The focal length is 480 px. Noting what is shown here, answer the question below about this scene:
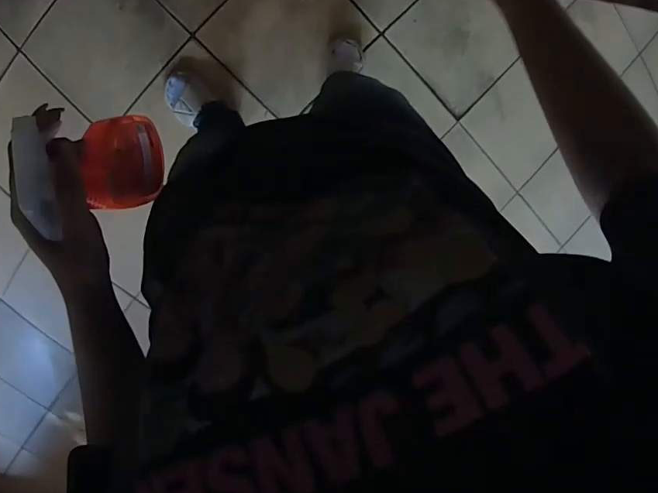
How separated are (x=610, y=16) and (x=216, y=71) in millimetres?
1569

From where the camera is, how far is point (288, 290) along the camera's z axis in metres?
0.285

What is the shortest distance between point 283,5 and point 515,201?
1207 millimetres

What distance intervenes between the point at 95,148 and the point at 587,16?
1886 millimetres

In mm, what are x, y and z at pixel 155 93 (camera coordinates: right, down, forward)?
(-530, -431, 1303)

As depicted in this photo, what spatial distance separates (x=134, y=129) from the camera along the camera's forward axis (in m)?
0.438

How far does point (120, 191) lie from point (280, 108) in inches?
43.08

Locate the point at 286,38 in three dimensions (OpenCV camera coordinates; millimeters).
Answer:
(-140, -616, 1332)

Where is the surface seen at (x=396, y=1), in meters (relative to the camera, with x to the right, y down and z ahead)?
(0.199, -0.766, 1.341)

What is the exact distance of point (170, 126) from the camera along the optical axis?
1.297 metres

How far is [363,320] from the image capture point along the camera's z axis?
253mm

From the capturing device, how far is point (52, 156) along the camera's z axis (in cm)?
30.0

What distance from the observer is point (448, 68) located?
4.902 ft

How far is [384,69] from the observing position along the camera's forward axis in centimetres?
143.0

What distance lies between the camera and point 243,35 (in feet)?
4.417

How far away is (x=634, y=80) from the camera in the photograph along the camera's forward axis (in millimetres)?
1747
